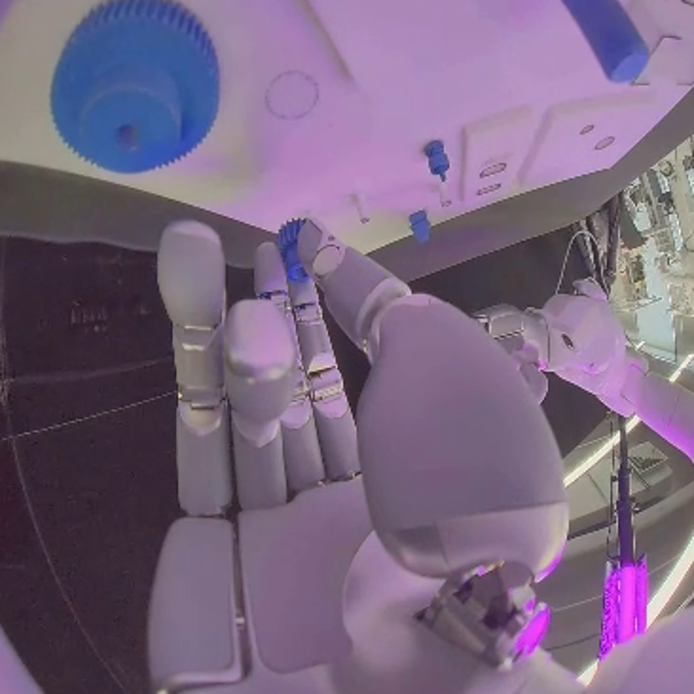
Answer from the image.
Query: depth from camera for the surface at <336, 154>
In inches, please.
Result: 5 in
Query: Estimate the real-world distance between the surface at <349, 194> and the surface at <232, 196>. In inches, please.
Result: 4 in
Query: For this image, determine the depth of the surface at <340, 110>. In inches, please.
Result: 4 in
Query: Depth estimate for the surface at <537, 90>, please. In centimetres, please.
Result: 9 cm
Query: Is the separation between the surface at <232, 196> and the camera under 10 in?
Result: yes
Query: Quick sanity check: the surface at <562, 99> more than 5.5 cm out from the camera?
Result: yes
